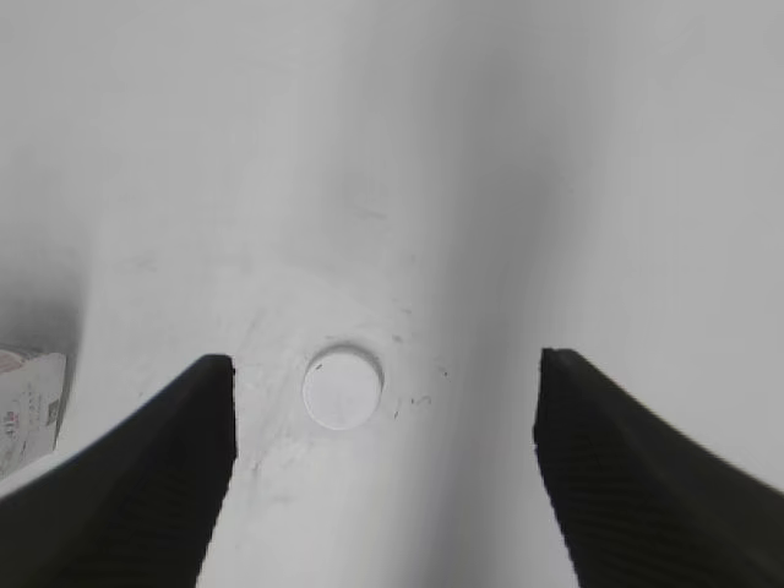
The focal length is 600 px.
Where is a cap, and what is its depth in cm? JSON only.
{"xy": [342, 386], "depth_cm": 30.3}
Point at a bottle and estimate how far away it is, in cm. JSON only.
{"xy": [28, 403], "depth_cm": 26.6}
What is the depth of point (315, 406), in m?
0.304
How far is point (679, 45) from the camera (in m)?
0.293
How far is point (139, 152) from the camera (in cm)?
29.1
